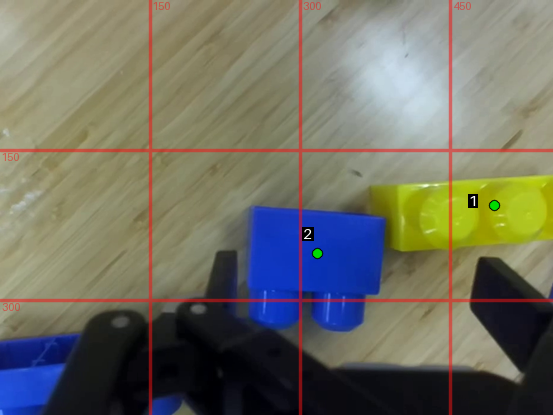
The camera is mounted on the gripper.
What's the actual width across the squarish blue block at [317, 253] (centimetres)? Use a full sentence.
For the squarish blue block at [317, 253], the width is 6.4 centimeters.
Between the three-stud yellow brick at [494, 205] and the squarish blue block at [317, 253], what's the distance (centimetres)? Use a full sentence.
The actual distance between the three-stud yellow brick at [494, 205] and the squarish blue block at [317, 253] is close to 8.0 centimeters.
